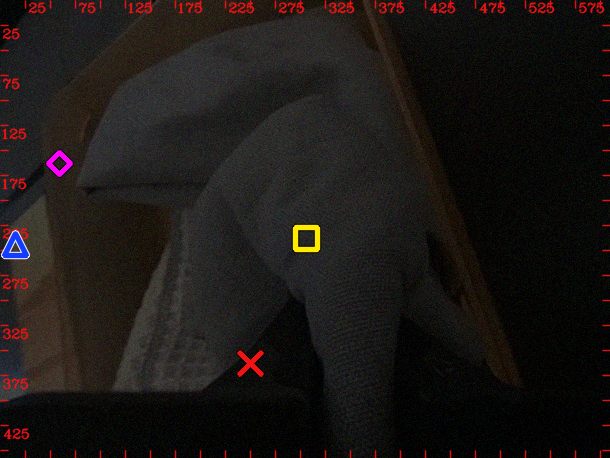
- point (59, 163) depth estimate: 22.2 cm
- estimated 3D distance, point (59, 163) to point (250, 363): 21.0 cm
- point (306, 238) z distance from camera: 8.6 cm
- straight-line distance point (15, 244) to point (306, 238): 39.8 cm
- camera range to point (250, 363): 6.5 cm
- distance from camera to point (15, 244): 37.7 cm
